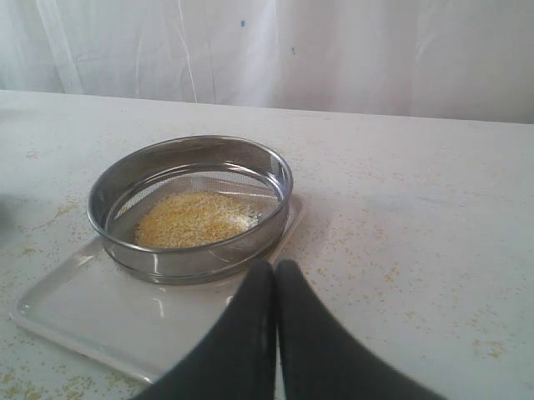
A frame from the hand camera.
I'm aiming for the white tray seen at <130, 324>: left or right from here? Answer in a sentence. To center on the white tray seen at <130, 324>, the arm must translate left.
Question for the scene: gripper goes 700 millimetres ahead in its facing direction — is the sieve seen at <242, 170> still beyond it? no
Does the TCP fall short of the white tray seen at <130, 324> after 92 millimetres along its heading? yes
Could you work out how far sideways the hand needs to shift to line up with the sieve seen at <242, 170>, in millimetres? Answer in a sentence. To line the gripper up with the sieve seen at <242, 170>, it needs to move 26 millimetres left.
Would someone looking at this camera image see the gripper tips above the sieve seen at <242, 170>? No.
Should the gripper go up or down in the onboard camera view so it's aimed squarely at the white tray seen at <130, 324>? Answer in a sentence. In this camera frame, the fingers aim at the white tray seen at <130, 324> once they move down.
